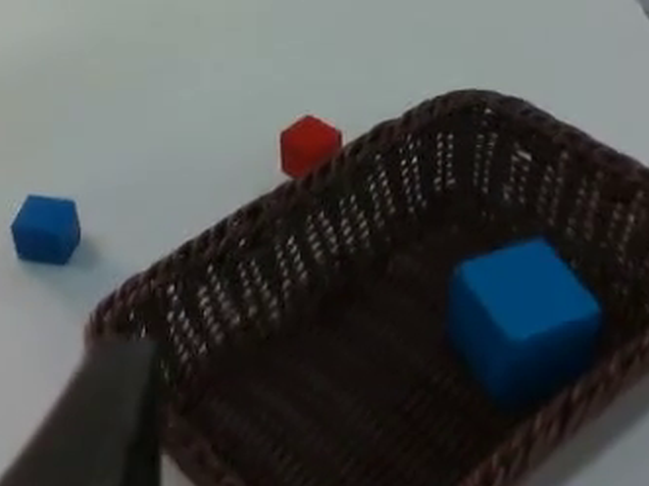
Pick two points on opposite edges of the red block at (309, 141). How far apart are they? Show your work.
Physical size ≈ 3.7 cm
Opposite edges: (281, 161), (331, 127)
Size in pixels = sqrt((331 - 281)^2 + (161 - 127)^2) = 60 px
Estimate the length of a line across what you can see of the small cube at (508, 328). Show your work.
Physical size ≈ 6.8 cm
Opposite edges: (462, 357), (581, 283)
Size in pixels = sqrt((581 - 462)^2 + (357 - 283)^2) = 140 px
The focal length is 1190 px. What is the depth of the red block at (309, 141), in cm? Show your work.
Depth = focal length * physical size / size in pixels = 1190 * 3.7 / 60 = 73.4 cm
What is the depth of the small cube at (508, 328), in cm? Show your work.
Depth = focal length * physical size / size in pixels = 1190 * 6.8 / 140 = 57.8 cm
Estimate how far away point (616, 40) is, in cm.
84.1
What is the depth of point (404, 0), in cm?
89.7
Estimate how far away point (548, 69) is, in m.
0.82
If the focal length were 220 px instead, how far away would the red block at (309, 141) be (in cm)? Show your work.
Depth = focal length * physical size / size in pixels = 220 * 3.7 / 60 = 13.6 cm
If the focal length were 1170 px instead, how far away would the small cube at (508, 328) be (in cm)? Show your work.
Depth = focal length * physical size / size in pixels = 1170 * 6.8 / 140 = 56.8 cm
